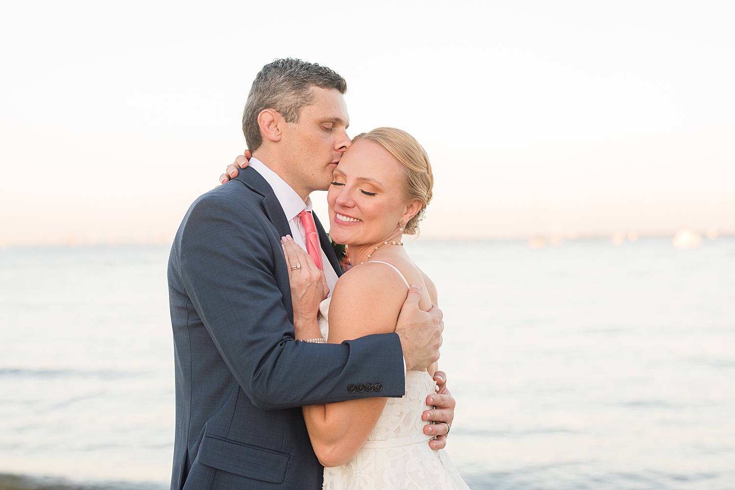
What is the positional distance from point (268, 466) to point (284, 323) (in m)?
0.53

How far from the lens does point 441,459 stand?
8.25 ft

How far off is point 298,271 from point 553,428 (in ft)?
28.1

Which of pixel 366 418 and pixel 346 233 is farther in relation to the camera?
pixel 346 233

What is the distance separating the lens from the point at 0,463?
25.6 ft

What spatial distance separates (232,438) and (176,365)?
19.3 inches

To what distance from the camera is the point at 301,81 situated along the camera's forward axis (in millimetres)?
2680

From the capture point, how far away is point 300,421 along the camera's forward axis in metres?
2.30

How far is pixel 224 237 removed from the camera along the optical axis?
7.07 feet

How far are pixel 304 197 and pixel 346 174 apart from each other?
0.38 metres

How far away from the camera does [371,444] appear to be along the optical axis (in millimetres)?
2338

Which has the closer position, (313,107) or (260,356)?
(260,356)

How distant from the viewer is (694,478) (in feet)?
25.1

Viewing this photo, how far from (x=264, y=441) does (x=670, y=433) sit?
914cm

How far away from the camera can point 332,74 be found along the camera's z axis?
2.78 m

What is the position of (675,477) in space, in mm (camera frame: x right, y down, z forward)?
(3941, 2979, 7734)

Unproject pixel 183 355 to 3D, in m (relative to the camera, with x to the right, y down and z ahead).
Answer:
(-0.73, 0.43, 2.38)

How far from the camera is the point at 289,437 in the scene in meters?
2.24

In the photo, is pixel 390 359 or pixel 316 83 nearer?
pixel 390 359

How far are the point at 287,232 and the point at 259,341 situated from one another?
665mm

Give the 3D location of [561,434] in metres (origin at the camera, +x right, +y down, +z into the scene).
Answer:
(3.03, 2.97, 9.46)
